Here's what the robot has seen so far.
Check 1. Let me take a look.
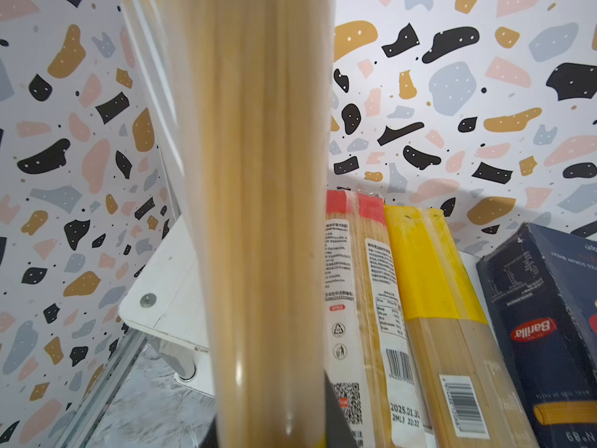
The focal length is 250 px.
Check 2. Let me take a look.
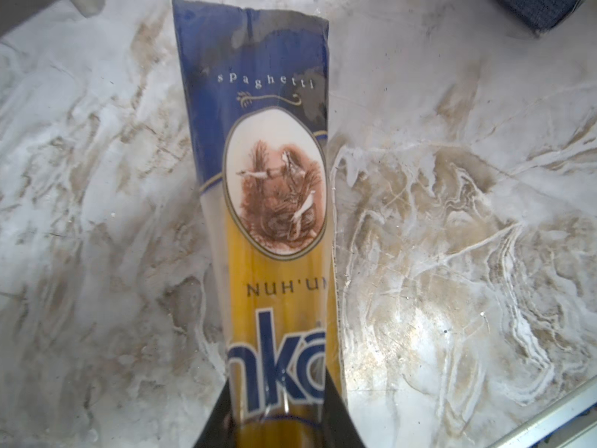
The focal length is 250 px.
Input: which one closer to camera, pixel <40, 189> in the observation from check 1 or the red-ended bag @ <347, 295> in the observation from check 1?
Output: red-ended bag @ <347, 295> in the observation from check 1
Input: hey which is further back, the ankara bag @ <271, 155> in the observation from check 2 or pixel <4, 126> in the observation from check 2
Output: pixel <4, 126> in the observation from check 2
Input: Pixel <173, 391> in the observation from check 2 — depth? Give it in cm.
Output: 17.1
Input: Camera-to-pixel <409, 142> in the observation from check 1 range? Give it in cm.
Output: 39.5
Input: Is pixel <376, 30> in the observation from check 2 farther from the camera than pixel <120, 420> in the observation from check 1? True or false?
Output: false
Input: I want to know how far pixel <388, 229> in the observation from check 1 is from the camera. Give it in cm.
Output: 29.8
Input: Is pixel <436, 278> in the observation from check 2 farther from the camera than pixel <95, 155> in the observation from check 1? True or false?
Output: false
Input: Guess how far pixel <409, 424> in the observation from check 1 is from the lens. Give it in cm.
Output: 17.3
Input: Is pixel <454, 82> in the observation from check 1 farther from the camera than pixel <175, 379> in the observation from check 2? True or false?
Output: true
